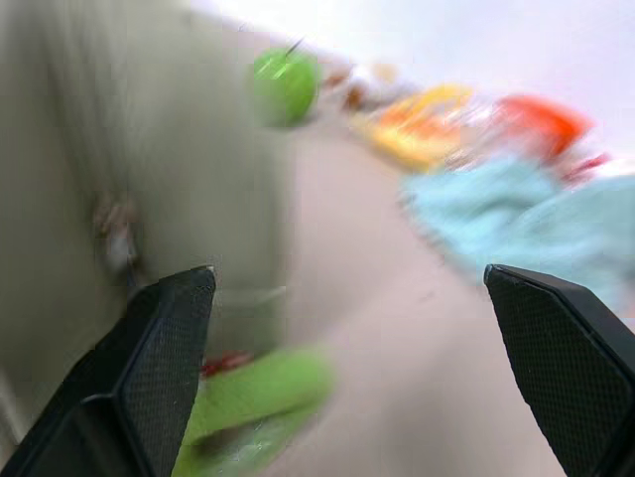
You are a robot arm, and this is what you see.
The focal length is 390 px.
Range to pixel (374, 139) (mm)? Looks like 385 mm.
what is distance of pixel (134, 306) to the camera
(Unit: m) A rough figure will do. Maybe 0.07 m.
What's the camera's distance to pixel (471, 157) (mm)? Depth: 363 mm.
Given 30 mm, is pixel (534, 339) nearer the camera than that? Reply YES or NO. NO
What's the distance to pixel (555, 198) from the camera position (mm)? Its depth is about 303 mm.
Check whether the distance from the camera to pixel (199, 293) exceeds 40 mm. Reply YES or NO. YES
